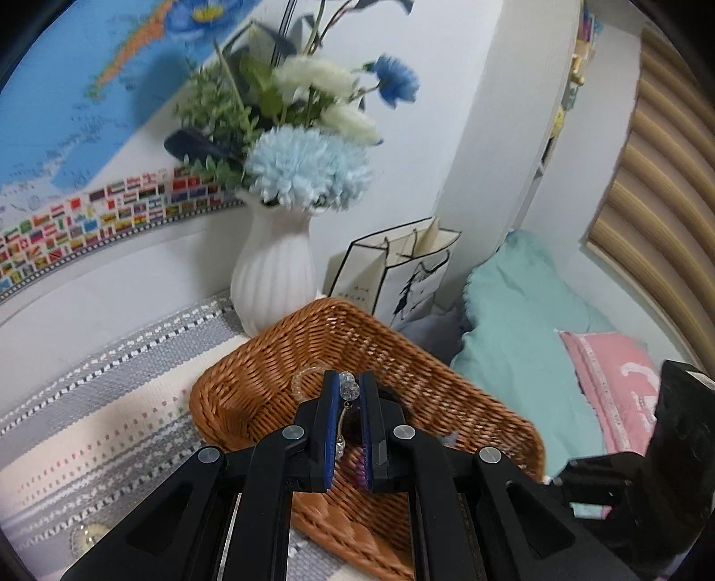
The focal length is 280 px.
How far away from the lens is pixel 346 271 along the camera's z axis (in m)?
0.480

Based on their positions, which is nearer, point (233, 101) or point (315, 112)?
point (233, 101)

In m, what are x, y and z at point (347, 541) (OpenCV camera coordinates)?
(-0.003, 0.143, 0.122)

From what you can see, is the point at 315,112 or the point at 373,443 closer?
the point at 373,443

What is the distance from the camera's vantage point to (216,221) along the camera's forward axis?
266 mm

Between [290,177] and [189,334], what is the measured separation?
212mm

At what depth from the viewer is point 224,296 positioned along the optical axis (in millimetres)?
320

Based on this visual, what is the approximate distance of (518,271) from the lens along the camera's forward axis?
2.160 ft

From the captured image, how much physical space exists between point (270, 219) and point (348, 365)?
169 millimetres

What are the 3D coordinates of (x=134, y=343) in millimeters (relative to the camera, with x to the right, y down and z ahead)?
(-239, 42, 233)

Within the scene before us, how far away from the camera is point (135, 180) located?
167 millimetres

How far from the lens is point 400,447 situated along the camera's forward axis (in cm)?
7.4

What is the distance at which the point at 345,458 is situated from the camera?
0.209m

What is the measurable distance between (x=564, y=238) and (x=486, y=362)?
3.610 feet

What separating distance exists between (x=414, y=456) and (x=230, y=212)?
0.296 m

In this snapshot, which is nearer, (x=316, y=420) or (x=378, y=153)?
(x=316, y=420)

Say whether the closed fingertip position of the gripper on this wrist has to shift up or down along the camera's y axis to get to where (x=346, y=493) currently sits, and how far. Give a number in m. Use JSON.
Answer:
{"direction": "down", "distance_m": 0.119}

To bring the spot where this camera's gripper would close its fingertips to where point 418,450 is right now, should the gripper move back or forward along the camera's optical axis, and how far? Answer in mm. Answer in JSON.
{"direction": "back", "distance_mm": 60}

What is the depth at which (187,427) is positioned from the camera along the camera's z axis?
8.06 inches

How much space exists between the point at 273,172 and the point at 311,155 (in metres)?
0.030

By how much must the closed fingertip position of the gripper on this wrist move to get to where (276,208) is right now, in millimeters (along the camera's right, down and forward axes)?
(-56, -106, 61)

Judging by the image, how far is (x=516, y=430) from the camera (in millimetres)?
220

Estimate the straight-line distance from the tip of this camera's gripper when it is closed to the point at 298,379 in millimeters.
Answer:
140

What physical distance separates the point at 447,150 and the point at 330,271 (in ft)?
1.376

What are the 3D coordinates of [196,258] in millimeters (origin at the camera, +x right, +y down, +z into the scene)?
(-175, -52, 273)

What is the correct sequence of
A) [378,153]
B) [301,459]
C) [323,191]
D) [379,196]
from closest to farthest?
[301,459] → [323,191] → [378,153] → [379,196]

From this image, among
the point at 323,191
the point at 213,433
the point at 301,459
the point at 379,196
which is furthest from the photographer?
the point at 379,196
